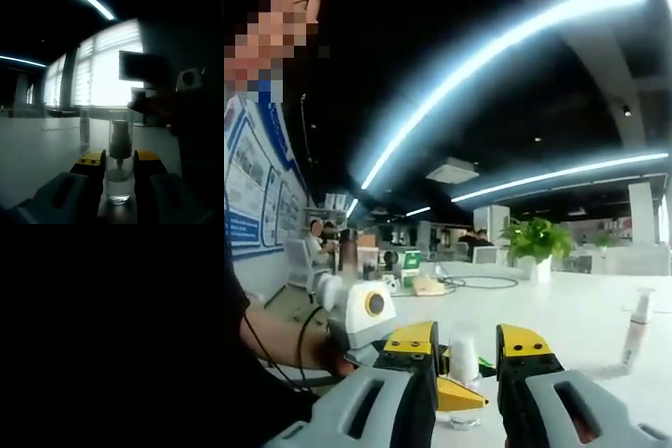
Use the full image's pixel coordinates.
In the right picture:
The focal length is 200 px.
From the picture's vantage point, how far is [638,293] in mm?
407

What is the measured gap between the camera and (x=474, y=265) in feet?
5.193

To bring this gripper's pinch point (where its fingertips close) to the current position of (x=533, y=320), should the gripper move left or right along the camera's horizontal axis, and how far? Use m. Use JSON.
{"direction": "right", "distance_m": 0.167}

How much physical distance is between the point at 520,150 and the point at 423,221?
351.5cm

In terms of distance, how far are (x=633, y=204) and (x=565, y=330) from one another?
5.233 meters

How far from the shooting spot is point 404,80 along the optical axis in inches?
73.69

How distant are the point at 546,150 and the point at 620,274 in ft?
9.232

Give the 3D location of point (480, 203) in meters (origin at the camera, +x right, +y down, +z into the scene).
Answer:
(0.923, -0.609, 5.644)

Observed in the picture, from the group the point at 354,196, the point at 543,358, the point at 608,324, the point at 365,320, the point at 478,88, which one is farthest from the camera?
the point at 354,196

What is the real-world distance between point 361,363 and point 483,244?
311.1 cm

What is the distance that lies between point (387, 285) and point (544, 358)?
671 mm

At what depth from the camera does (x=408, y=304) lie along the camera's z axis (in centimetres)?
55.0

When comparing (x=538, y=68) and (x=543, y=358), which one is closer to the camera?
(x=543, y=358)

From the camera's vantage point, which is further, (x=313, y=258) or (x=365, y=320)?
(x=313, y=258)

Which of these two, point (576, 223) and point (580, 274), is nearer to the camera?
point (580, 274)

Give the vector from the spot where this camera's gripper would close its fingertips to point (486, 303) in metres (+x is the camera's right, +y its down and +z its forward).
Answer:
(0.088, 0.187, 0.452)

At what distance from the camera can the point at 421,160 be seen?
3.805m

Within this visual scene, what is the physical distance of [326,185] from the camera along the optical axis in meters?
4.384

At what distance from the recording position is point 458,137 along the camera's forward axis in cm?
303.5

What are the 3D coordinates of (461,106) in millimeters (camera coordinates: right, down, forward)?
(134, -1589, 2346)

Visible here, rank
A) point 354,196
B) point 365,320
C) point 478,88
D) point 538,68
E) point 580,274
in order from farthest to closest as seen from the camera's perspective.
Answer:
point 354,196
point 478,88
point 538,68
point 580,274
point 365,320

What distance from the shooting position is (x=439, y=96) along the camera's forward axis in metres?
1.862

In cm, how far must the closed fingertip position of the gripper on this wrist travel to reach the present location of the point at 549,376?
7.5

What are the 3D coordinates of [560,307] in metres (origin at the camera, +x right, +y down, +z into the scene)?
(0.314, 0.239, 0.460)

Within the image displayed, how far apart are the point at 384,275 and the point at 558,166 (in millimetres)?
3829

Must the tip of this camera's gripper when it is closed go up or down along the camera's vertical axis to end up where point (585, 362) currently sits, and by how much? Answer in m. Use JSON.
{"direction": "down", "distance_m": 0.146}

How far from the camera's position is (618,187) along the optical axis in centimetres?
357.5
